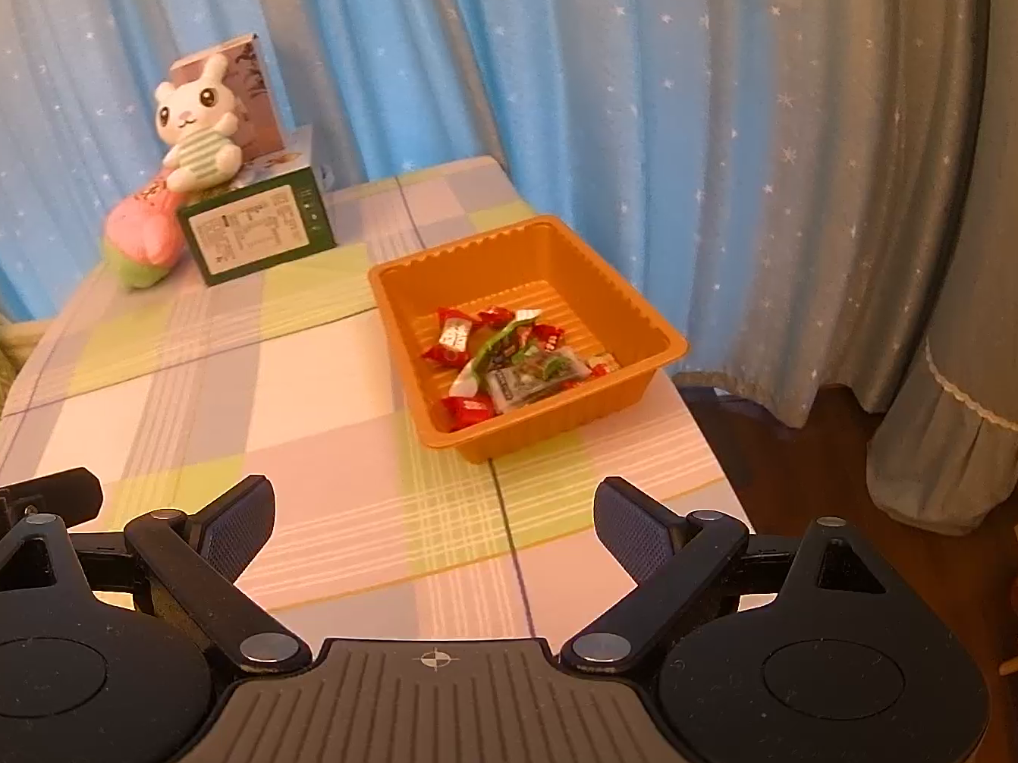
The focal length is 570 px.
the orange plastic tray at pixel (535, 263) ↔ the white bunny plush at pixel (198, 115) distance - 0.49 m.
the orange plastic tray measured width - 0.21 m.
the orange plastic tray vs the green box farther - The green box.
